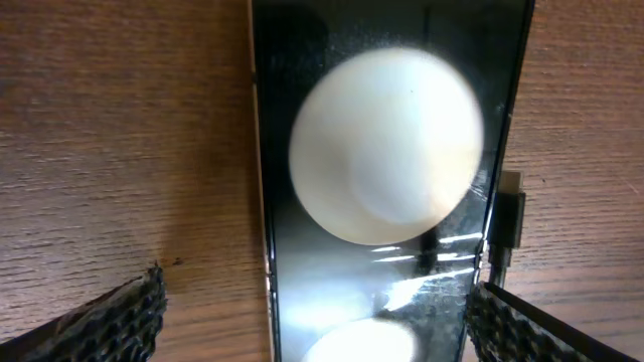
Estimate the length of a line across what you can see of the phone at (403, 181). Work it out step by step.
Actual span ≈ 7.1 cm
Edge pixels: (262, 181), (496, 181)
Span in pixels = 496 - 262 = 234 px
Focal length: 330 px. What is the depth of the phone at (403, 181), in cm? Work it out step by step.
Depth = focal length × actual span / span in pixels = 330 × 7.1 / 234 = 10.0 cm
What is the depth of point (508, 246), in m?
0.109
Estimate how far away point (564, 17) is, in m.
0.099
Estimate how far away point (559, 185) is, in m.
0.118
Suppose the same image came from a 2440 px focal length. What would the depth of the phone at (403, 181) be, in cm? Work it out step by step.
Depth = focal length × actual span / span in pixels = 2440 × 7.1 / 234 = 74.0 cm
